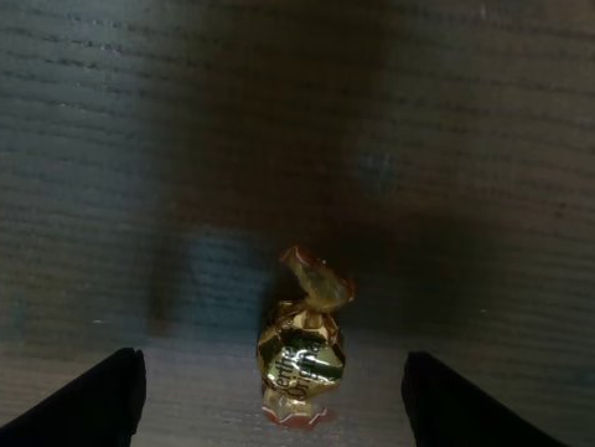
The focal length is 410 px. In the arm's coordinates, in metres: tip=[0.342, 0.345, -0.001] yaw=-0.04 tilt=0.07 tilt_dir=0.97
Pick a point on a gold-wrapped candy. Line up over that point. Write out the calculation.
Gold-wrapped candy: pixel (300, 354)
Going straight down, the gripper lands at: (280, 352)
Gap right in the picture: about 0.005 m
Gap up in the picture: about 0.004 m
Picture right, in the arm's axes = (cos(yaw), sin(yaw)) = (cos(-0.04), sin(-0.04)) = (0.999, -0.040)
Picture up, in the arm's axes = (-sin(yaw), cos(yaw)) = (0.040, 0.999)
Move = gap right * picture right + gap up * picture up = 0.005 * (0.999, -0.040) + 0.004 * (0.040, 0.999) = (0.005, 0.004) m
Goal = tip + move = (0.342, 0.345) + (0.005, 0.004) = (0.347, 0.349) m
Distance to move = sqrt(0.005^2 + 0.004^2) = 0.006 m
Lined up before the move (within 0.02 m)? 0.006 < 0.02, so yes
